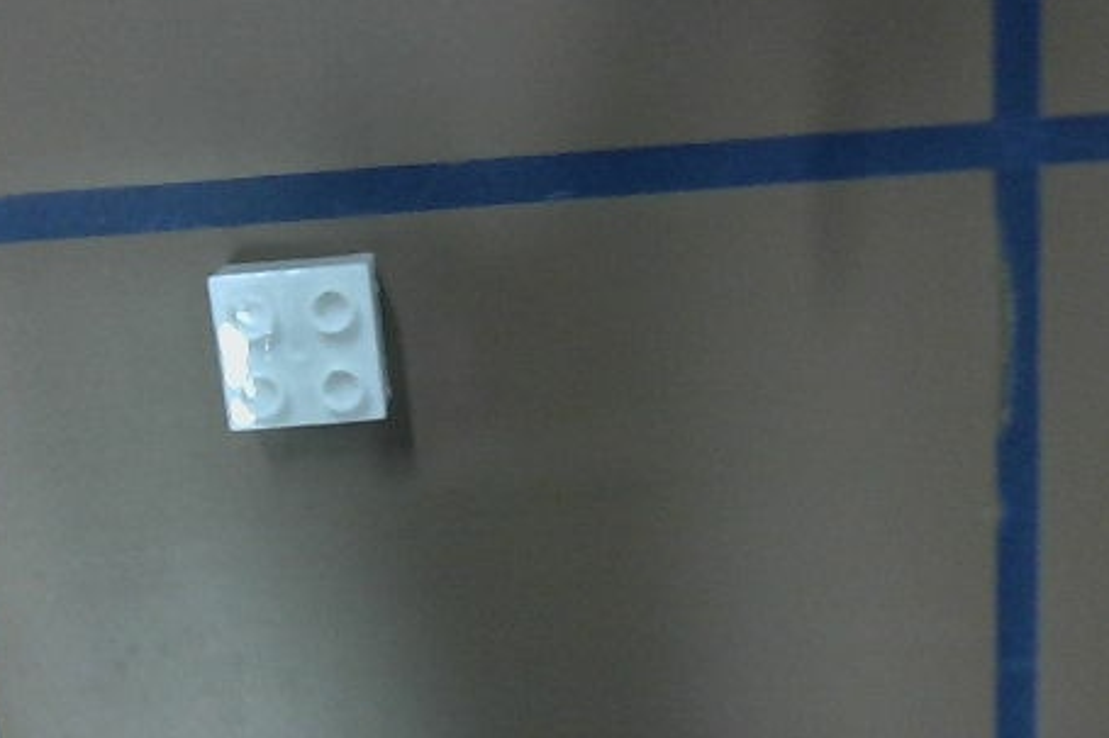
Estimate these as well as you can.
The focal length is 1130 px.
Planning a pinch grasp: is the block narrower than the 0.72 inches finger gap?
Nope.
